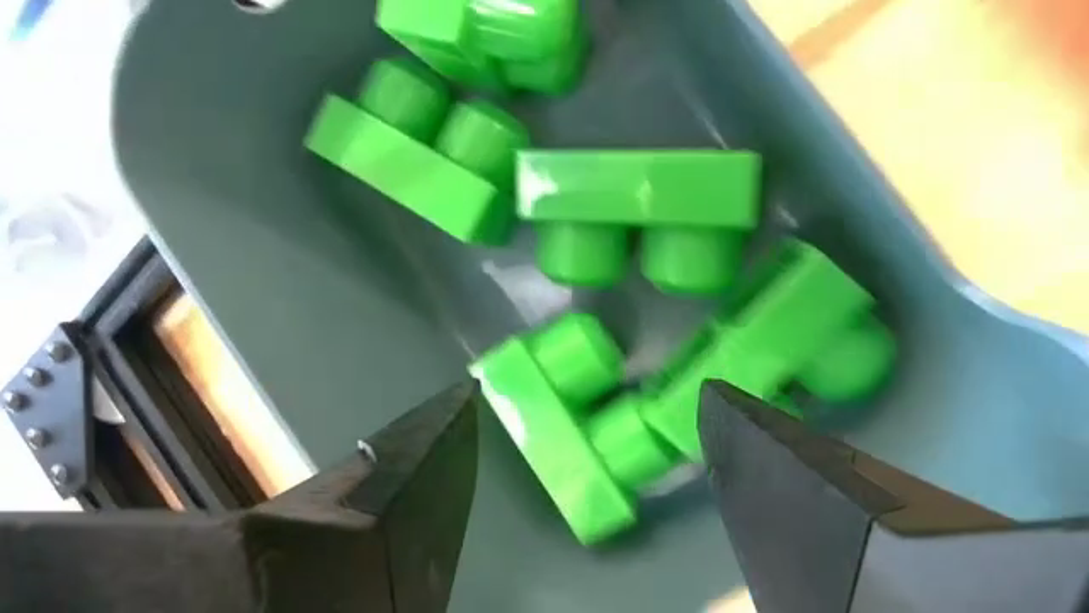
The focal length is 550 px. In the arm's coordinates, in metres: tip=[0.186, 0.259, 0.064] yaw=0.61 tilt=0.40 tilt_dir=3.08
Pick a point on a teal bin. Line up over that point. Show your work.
Teal bin: at (358, 305)
Going straight down, the gripper lands at: (652, 347)
Offset right in the image ≈ -0.095 m
Offset up in the image ≈ 0.013 m
Image right, in the arm's axes = (cos(yaw), sin(yaw)) = (cos(0.61), sin(0.61)) = (0.820, 0.573)
Image up, in the arm's axes = (-sin(yaw), cos(yaw)) = (-0.573, 0.820)
Move = offset right × image right + offset up × image up = -0.095 × (0.820, 0.573) + 0.013 × (-0.573, 0.820) = (-0.085, -0.044) m
Goal = tip + move = (0.186, 0.259) + (-0.085, -0.044) = (0.101, 0.215) m
Length of the move = √((-0.085)² + (-0.044)²) = 0.096 m
Lined up already (within 0.02 m)? 0.096 ≥ 0.02, so no
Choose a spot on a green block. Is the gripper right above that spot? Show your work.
Green block: at (596, 504)
Going straight down, the gripper lands at: (652, 347)
Offset right in the image ≈ -0.013 m
Offset up in the image ≈ -0.045 m
Image right, in the arm's axes = (cos(yaw), sin(yaw)) = (cos(0.61), sin(0.61)) = (0.820, 0.573)
Image up, in the arm's axes = (-sin(yaw), cos(yaw)) = (-0.573, 0.820)
Move = offset right × image right + offset up × image up = -0.013 × (0.820, 0.573) + (-0.045) × (-0.573, 0.820) = (0.015, -0.044) m
Goal = tip + move = (0.186, 0.259) + (0.015, -0.044) = (0.201, 0.215) m
Length of the move = √(0.015² + (-0.044)²) = 0.046 m
Lined up (within 0.02 m)? 0.046 ≥ 0.02, so no
